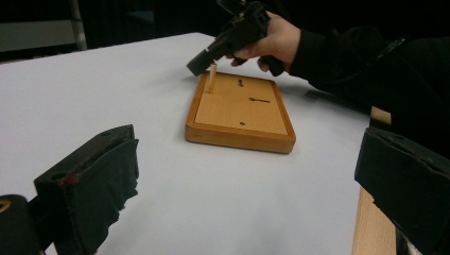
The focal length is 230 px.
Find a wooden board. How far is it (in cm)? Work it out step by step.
Position in the image: (238, 117)
Edge pixels: (191, 105), (288, 117)
Apparent span = sqrt((288 - 191)^2 + (117 - 105)^2) = 98 px
Real span: about 12.0 cm
Depth = focal length * real span / apparent span = 230 * 12.0 / 98 = 28.2 cm
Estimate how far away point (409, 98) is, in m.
0.307
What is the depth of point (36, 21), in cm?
144.6
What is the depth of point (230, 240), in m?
0.164
